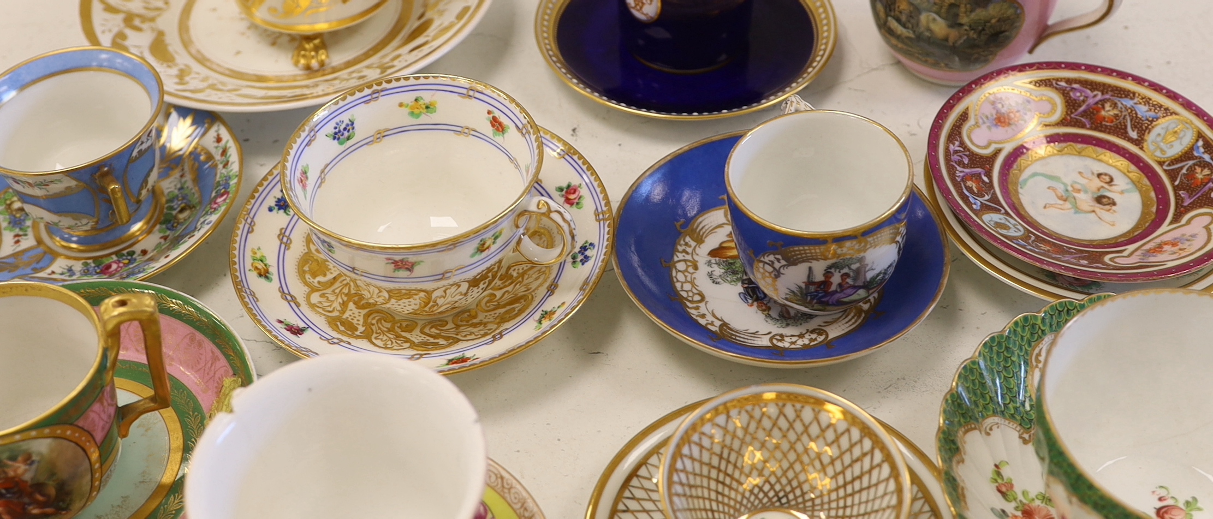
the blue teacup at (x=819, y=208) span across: 6.8 centimetres
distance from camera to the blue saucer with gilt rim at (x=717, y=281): 47.6 centimetres
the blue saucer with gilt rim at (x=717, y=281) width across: 11.8 centimetres
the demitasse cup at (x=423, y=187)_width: 9.2 centimetres
